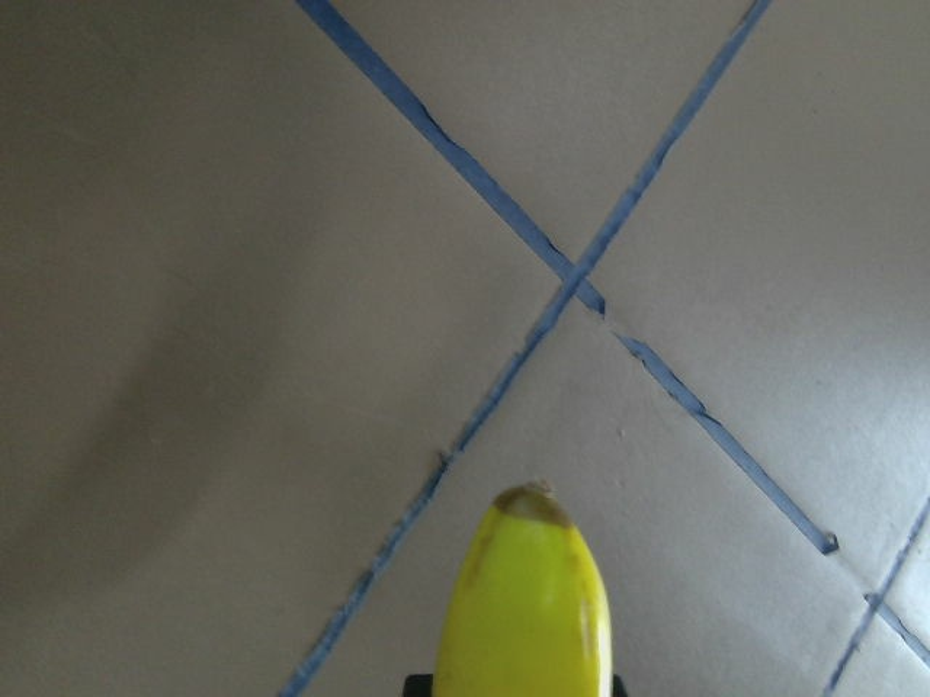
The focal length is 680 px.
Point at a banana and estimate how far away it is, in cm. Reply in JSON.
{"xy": [528, 616], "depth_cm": 13.9}
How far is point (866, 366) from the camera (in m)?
0.469
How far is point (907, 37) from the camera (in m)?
0.434
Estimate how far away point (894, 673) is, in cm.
55.6
